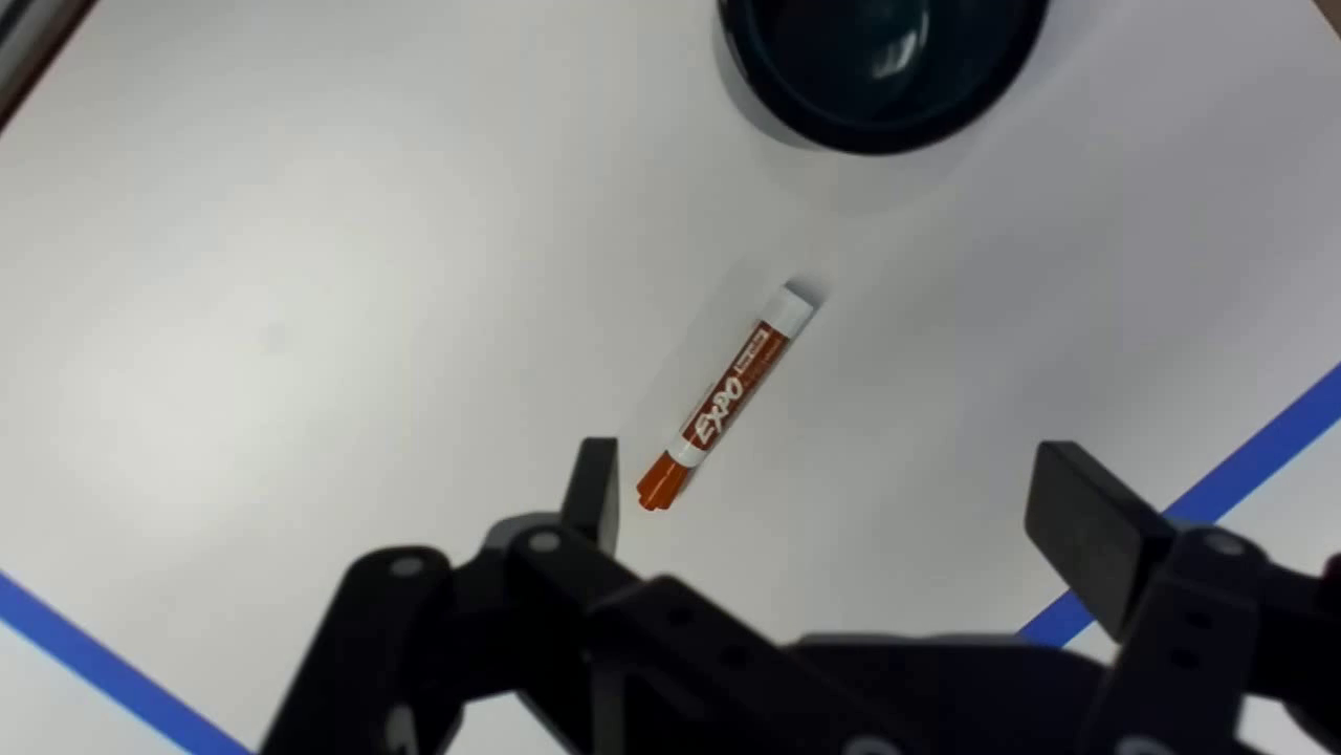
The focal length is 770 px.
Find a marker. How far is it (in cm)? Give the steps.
Pixel: (789, 310)
Endpoints: (646, 509), (798, 296)
Span in the image = √((798 − 646)² + (509 − 296)²) = 262 px
Physical span ≈ 12.4 cm
Distance = focal length × physical span / span in the image = 770 × 12.4 / 262 = 36.4 cm
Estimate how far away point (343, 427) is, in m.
0.365
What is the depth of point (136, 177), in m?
0.337
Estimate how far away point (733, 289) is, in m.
0.350
